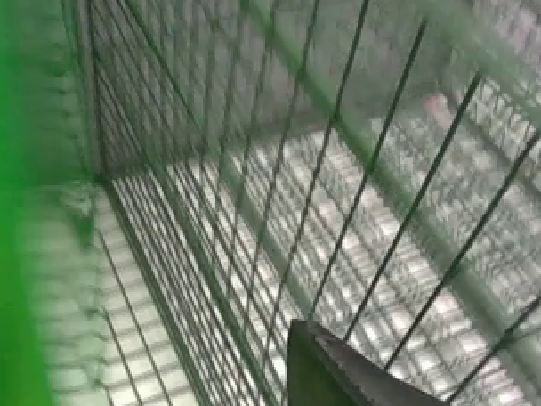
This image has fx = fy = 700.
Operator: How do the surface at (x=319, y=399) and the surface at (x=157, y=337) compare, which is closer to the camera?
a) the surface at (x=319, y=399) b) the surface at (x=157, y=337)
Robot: a) the surface at (x=319, y=399)
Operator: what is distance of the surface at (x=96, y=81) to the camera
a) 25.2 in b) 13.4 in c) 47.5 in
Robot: b) 13.4 in
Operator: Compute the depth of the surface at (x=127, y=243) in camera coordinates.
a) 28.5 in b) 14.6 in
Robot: b) 14.6 in
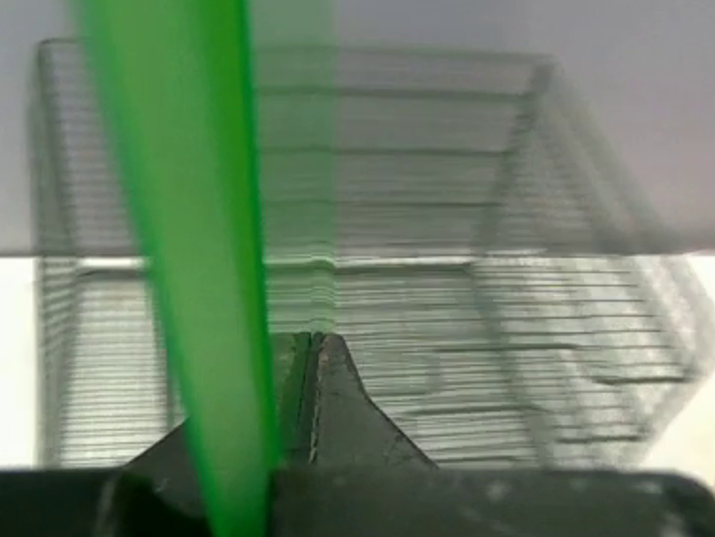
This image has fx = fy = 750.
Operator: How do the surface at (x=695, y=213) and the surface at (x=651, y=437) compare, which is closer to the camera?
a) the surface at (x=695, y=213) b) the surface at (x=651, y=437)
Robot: b) the surface at (x=651, y=437)
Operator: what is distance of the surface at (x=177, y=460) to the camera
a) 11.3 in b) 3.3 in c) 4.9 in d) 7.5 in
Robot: b) 3.3 in
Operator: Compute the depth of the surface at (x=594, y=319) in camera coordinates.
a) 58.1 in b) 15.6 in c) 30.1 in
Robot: c) 30.1 in
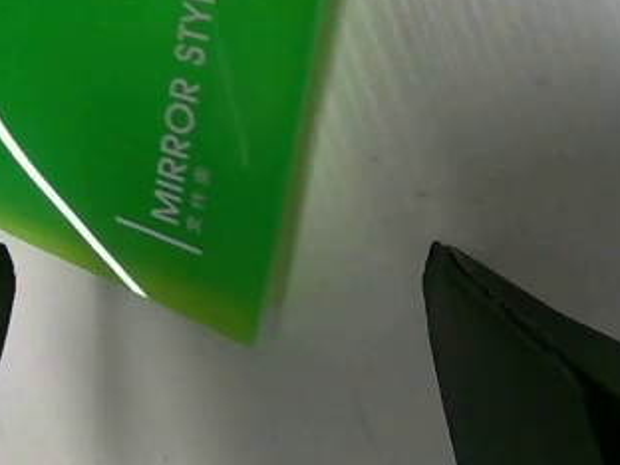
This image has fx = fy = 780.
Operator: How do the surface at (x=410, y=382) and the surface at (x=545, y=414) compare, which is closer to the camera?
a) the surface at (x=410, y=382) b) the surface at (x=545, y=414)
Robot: b) the surface at (x=545, y=414)
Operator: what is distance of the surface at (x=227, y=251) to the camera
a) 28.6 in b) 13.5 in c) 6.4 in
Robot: c) 6.4 in
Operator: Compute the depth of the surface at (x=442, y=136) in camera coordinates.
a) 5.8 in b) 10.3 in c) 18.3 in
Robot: a) 5.8 in
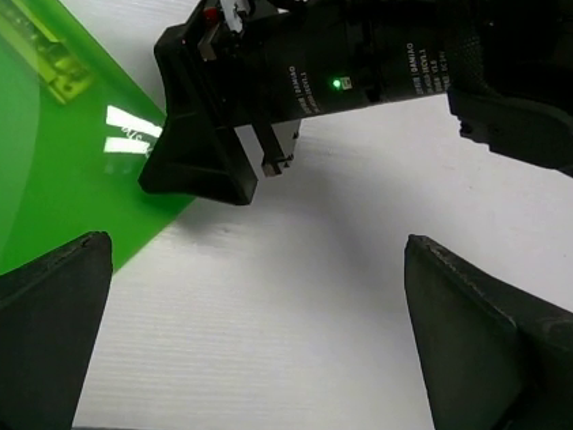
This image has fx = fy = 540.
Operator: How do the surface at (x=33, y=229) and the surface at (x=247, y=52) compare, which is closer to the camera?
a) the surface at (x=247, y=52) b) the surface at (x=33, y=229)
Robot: a) the surface at (x=247, y=52)
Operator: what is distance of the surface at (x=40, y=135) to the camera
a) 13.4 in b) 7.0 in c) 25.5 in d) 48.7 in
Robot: a) 13.4 in
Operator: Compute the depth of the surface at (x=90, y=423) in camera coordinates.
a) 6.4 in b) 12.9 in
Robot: b) 12.9 in
